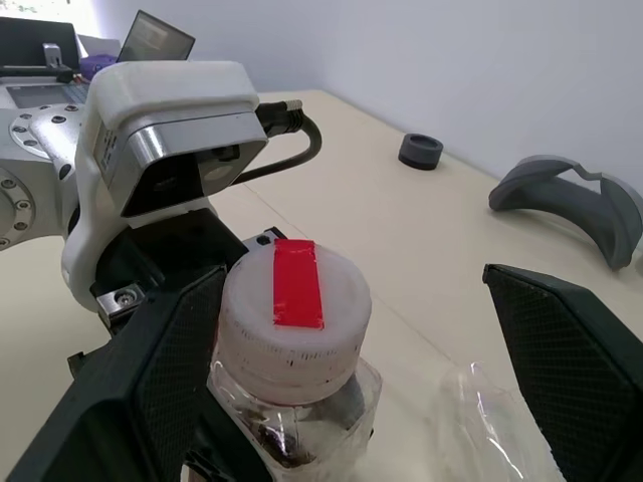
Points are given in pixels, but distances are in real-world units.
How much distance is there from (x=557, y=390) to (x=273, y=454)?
7.3 centimetres

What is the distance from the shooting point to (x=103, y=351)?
0.062 meters

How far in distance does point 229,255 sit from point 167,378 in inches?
3.04

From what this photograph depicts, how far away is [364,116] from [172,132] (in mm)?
783

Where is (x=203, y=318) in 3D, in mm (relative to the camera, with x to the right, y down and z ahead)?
(-24, 16, 83)

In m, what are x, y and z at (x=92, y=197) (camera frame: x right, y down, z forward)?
(-0.070, -0.014, 0.122)

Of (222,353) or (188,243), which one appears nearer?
(222,353)

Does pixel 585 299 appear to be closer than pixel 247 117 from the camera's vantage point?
Yes

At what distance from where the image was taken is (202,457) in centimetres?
10.8

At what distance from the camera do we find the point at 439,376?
0.311 m

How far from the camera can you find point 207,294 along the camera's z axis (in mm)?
85

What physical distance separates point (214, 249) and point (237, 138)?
50 mm

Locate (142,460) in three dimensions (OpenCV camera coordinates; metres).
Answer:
(-0.027, 0.033, 0.059)

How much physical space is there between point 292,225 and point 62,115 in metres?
0.279

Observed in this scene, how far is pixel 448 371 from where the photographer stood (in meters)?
0.316

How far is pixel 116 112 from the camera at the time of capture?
9.2 centimetres

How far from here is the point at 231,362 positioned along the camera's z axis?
0.100m

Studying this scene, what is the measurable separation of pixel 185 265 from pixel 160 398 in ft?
0.251

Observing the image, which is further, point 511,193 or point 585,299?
point 511,193

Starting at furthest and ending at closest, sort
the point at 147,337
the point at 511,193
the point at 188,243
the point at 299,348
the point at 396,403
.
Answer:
the point at 511,193 > the point at 396,403 > the point at 188,243 > the point at 299,348 > the point at 147,337

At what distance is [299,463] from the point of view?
11.0 cm

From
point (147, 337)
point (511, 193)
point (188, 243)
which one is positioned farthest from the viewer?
point (511, 193)

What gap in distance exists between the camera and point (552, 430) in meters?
0.075
